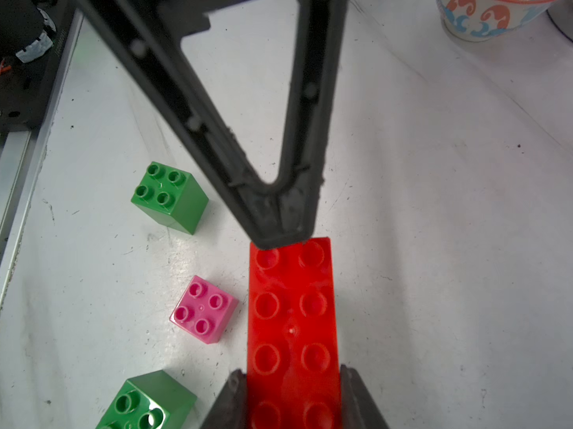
Question: The small green studded plastic cube located at (170, 197) stays where it is. Does the small pink studded plastic cube located at (202, 314) need to move up or down in the image to get there?
Answer: Up

Question: Is the gripper opening of 2 in too narrow to fit around the small pink studded plastic cube located at (202, 314)? Write 1 for yes and 0 for no.
Answer: 0

Question: which way would the small green studded plastic cube located at (170, 197) have to go, left or right, to be in the middle of the frame horizontally?
Answer: Right

